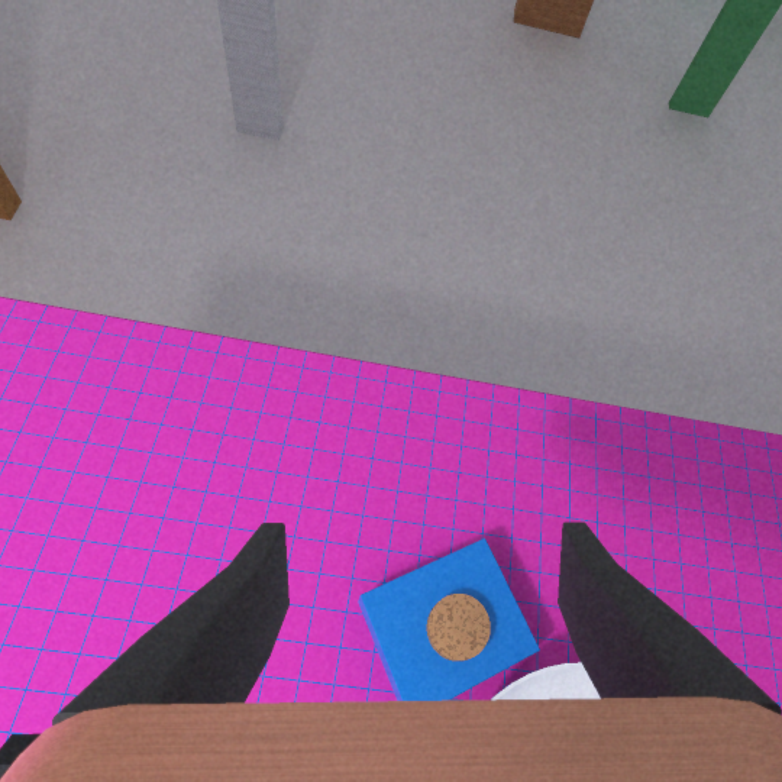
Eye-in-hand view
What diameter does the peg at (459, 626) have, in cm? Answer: 3.2cm
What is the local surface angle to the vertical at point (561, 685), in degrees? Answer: 39 deg
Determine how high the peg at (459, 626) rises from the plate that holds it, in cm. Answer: 0.7cm
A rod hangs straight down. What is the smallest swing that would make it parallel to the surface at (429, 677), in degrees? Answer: 90 deg
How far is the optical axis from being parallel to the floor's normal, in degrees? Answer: 28 deg
